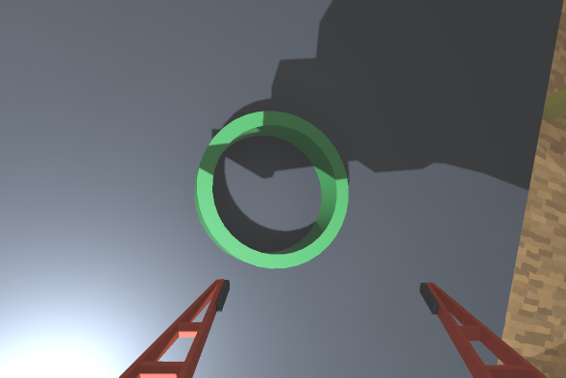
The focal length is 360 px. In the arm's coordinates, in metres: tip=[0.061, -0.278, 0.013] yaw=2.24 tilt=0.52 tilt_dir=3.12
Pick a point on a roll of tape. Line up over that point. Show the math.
Roll of tape: at (321, 163)
Going straight down, the gripper lands at: (269, 266)
Error right in the picture ≈ 0.037 m
Error up in the picture ≈ 0.064 m
Picture right, in the arm's axes = (cos(yaw), sin(yaw)) = (cos(2.24), sin(2.24)) = (-0.620, 0.784)
Picture up, in the arm's axes = (-sin(yaw), cos(yaw)) = (-0.784, -0.620)
Move = error right · picture right + error up · picture up = 0.037 · (-0.620, 0.784) + 0.064 · (-0.784, -0.620) = (-0.073, -0.011) m
New position = tip + move = (0.061, -0.278) + (-0.073, -0.011) = (-0.012, -0.289) m
Distance to move = √((-0.073)² + (-0.011)²) = 0.074 m
Lined up already (within 0.02 m)? 0.074 ≥ 0.02, so no
